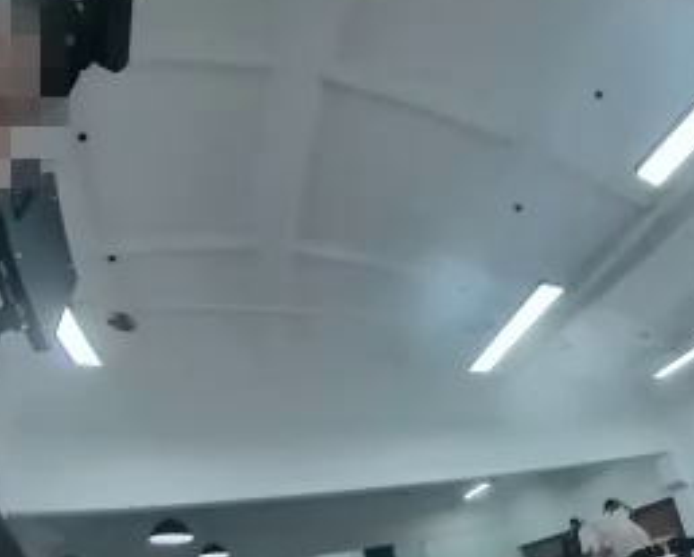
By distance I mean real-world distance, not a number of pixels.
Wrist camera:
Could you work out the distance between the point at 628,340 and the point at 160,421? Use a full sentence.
The point at 160,421 lies at a distance from the point at 628,340 of about 6.09 m.
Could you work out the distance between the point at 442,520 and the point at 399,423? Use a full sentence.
The point at 399,423 lies at a distance from the point at 442,520 of about 4.95 m.
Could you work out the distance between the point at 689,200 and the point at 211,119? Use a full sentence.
The point at 211,119 lies at a distance from the point at 689,200 of about 3.96 m.
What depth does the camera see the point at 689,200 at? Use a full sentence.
The camera sees the point at 689,200 at a depth of 2.90 m.
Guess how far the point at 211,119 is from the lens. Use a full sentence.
The camera sees the point at 211,119 at a depth of 3.27 m.
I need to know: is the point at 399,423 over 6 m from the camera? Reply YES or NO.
NO
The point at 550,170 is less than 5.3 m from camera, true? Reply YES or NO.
YES
